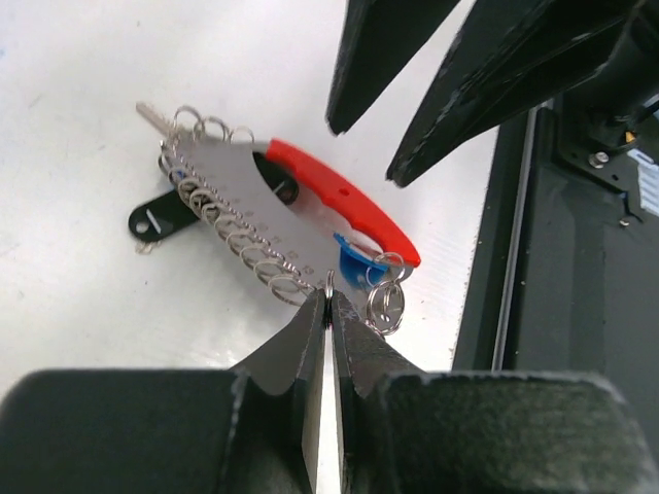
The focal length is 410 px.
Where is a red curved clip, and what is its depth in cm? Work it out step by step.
Location: (335, 190)
Endpoints: (271, 140), (420, 261)
Apparent size = sqrt((420 - 271)^2 + (261 - 140)^2) = 192 px
Real size ≈ 10.7 cm
Distance = focal length * real size / apparent size = 410 * 10.7 / 192 = 22.8 cm
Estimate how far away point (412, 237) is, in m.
0.255
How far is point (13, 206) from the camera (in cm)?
19.2
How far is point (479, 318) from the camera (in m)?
0.249
